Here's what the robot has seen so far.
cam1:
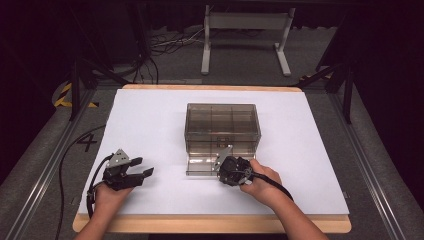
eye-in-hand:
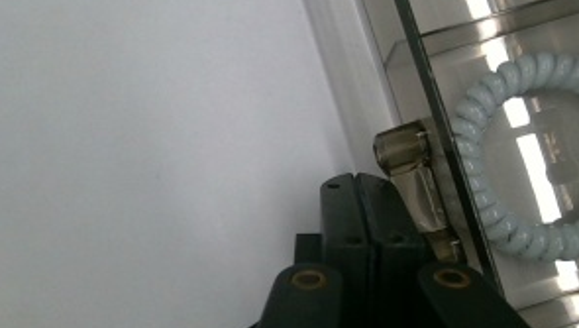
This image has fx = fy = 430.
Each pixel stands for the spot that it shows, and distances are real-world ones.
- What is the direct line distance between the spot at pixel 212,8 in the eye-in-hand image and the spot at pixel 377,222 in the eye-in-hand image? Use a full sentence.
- The distance separating the spot at pixel 212,8 in the eye-in-hand image and the spot at pixel 377,222 in the eye-in-hand image is roughly 3.0 inches.
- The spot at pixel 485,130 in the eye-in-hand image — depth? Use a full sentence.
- From where the picture was taken, the spot at pixel 485,130 in the eye-in-hand image is about 3.8 inches away.
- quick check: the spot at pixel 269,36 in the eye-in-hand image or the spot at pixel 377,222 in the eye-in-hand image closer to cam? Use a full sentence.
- Between the spot at pixel 269,36 in the eye-in-hand image and the spot at pixel 377,222 in the eye-in-hand image, the one that comes first in depth is the spot at pixel 377,222 in the eye-in-hand image.
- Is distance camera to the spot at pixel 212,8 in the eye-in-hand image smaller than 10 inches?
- yes
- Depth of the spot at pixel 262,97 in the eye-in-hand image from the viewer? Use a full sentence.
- The camera is separated from the spot at pixel 262,97 in the eye-in-hand image by 4.5 inches.
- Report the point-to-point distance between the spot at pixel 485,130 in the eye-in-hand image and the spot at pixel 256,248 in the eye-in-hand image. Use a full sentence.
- The distance from the spot at pixel 485,130 in the eye-in-hand image to the spot at pixel 256,248 in the eye-in-hand image is 2.5 inches.
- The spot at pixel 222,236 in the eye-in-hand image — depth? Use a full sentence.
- The camera sees the spot at pixel 222,236 in the eye-in-hand image at a depth of 4.4 inches.
